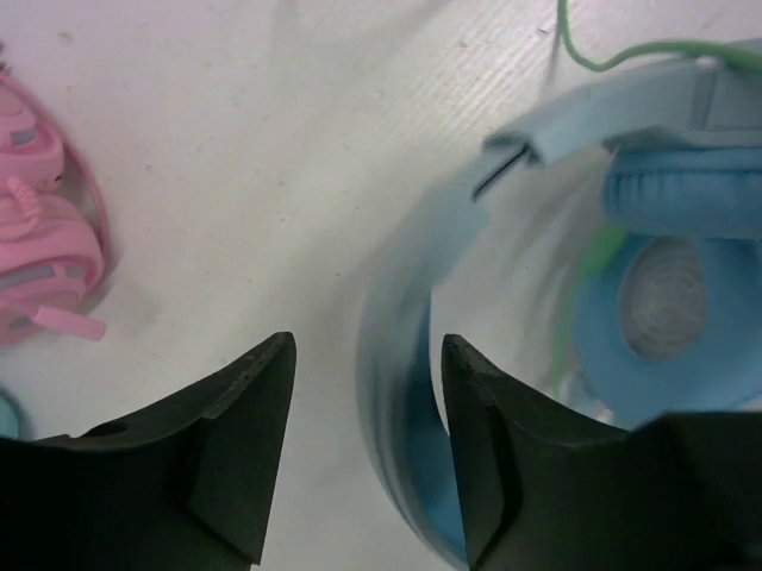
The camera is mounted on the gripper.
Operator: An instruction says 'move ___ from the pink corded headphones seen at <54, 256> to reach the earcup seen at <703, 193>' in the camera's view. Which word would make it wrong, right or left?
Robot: left
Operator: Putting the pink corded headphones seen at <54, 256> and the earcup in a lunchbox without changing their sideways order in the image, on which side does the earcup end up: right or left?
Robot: right
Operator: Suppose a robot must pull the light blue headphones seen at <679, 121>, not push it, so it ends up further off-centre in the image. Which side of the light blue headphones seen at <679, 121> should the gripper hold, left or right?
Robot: right
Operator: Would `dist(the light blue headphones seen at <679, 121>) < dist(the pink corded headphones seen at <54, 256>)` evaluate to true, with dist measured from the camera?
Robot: yes
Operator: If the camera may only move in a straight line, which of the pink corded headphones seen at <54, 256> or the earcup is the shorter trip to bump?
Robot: the earcup
